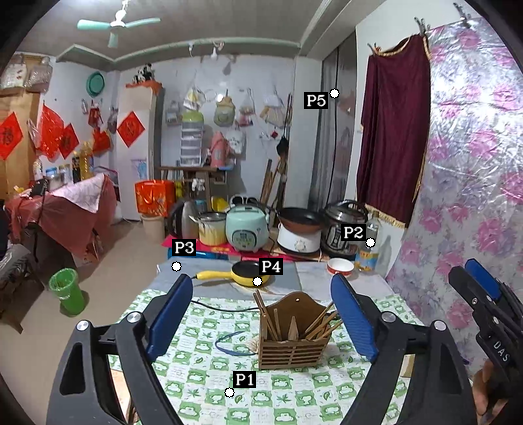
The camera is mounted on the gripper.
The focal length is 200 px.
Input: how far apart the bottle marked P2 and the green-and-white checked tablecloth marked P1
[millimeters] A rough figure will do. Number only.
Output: 815
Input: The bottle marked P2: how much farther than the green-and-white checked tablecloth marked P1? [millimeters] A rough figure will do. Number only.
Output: 525
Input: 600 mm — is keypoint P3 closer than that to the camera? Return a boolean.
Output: False
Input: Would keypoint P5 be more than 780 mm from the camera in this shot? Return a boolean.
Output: True
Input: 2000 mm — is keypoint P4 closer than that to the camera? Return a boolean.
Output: True
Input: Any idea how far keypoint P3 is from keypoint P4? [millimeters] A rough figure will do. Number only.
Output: 385
